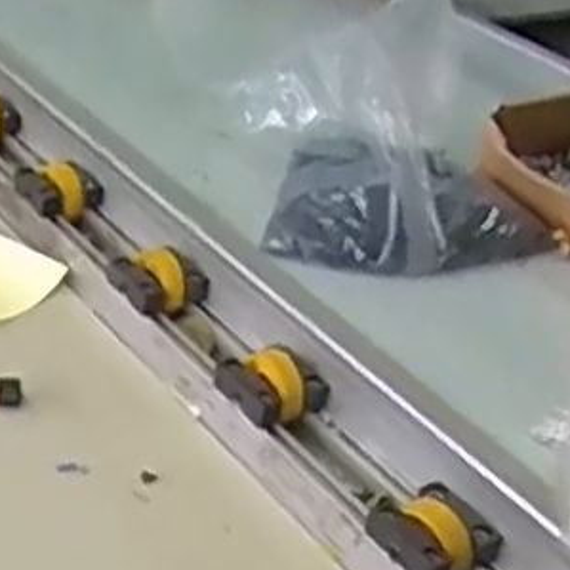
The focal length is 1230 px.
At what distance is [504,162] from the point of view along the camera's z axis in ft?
3.15

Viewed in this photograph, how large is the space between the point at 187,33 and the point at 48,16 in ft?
0.54

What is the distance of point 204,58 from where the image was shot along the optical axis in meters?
1.43

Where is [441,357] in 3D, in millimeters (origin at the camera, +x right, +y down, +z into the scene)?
(96, 45, 761)

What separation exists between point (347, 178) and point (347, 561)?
0.32m

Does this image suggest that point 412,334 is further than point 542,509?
Yes

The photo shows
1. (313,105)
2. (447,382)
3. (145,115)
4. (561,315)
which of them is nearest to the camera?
(447,382)

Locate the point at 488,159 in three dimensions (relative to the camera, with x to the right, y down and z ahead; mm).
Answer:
(158, -97, 963)

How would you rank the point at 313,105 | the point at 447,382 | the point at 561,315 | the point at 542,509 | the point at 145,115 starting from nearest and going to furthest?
1. the point at 542,509
2. the point at 447,382
3. the point at 561,315
4. the point at 313,105
5. the point at 145,115

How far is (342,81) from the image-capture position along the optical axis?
933 millimetres

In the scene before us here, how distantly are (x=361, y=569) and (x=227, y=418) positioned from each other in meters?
0.14

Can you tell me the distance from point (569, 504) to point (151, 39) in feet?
3.17

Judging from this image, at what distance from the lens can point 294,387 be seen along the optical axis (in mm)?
761

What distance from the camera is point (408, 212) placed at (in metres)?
0.84

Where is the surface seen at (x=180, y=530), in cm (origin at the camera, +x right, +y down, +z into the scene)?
(-6.2, 14.6, 72.4)

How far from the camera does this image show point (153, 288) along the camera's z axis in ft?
2.81

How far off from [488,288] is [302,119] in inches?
7.94

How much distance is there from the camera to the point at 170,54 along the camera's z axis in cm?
142.4

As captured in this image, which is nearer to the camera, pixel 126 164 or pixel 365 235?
pixel 365 235

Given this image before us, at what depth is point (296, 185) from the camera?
2.949ft

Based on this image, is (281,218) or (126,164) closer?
(281,218)

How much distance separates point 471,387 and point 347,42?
0.34 meters

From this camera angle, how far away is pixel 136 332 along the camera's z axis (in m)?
0.85
